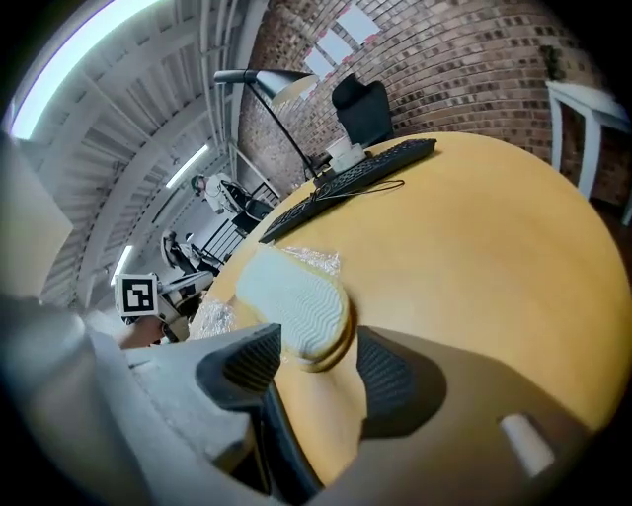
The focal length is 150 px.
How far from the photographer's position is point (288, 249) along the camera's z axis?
301 mm

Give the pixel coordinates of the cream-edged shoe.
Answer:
(292, 296)

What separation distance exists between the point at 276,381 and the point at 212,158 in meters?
5.733

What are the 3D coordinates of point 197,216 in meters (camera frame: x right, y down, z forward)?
(-3.635, -1.099, 3.757)

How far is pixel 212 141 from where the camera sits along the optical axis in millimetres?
3017

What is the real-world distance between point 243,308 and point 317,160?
252.5cm

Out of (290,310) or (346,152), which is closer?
(290,310)

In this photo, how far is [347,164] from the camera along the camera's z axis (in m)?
0.387

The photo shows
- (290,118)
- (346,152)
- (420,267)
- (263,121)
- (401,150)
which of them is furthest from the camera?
(263,121)

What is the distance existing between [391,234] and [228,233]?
4.883m

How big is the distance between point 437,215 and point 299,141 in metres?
2.622

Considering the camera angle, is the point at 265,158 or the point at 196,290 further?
the point at 265,158

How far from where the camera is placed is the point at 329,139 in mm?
1674

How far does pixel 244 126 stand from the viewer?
8.462ft

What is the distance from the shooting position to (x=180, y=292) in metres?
0.217

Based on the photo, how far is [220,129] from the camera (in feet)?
8.428

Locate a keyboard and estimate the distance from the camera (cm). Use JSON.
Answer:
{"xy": [346, 183], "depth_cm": 27.5}

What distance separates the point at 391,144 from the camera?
1.162ft

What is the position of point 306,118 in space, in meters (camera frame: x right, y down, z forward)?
(-0.145, -1.760, 1.551)
